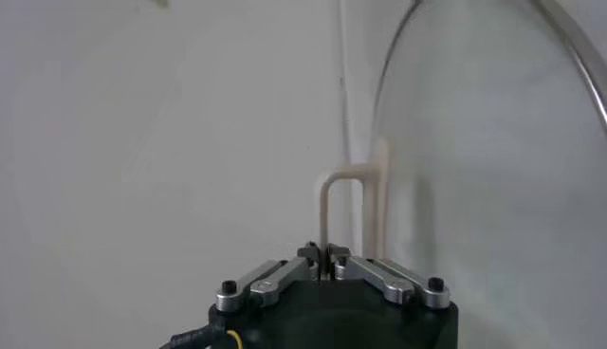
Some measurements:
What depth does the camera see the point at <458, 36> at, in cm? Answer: Around 17.2 centimeters.
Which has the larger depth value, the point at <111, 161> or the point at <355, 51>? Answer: I think the point at <111, 161>.
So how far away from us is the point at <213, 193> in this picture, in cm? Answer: The depth is 55.7 centimeters.
